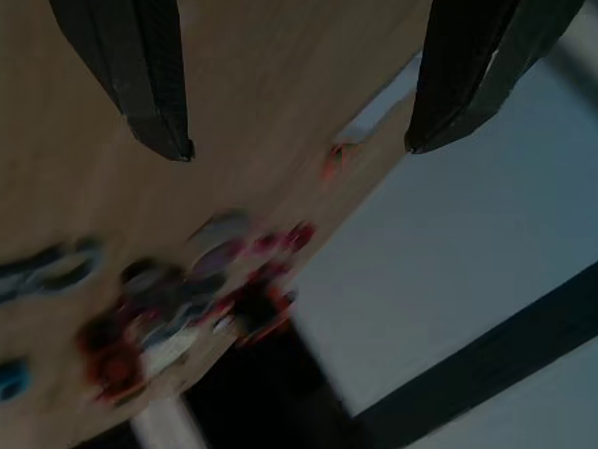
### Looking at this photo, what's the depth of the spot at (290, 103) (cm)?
44.2 cm

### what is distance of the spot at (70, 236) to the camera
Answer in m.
0.410 m

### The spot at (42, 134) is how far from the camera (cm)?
29.6 cm

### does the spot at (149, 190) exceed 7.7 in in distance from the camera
yes

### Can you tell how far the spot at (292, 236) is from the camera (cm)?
75.7 cm

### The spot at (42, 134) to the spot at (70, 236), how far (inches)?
5.3 in

